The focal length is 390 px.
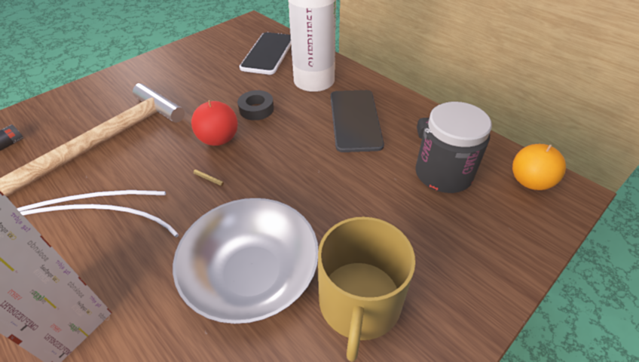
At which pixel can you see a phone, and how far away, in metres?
(267, 53), 0.788 metres

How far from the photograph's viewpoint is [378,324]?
0.385 meters

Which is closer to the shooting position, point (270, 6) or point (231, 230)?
point (231, 230)

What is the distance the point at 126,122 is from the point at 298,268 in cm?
38.8

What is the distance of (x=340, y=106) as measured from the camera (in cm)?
66.6

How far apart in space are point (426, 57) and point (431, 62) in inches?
0.78

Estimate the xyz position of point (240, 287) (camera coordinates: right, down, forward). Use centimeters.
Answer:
(-9.0, 12.1, 44.6)

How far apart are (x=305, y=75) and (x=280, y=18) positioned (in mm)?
1888

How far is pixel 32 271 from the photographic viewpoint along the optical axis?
0.331 m

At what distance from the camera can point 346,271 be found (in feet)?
1.505

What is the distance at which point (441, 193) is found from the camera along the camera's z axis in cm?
54.3

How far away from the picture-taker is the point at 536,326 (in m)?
1.091

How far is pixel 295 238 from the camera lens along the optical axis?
474mm

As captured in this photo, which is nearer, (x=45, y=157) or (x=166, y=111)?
(x=45, y=157)

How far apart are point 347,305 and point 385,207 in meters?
0.196

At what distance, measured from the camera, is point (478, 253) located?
0.478m

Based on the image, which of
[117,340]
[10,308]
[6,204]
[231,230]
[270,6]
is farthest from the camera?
[270,6]

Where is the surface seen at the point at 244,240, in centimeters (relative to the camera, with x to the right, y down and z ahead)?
(-9.3, 7.3, 48.9)
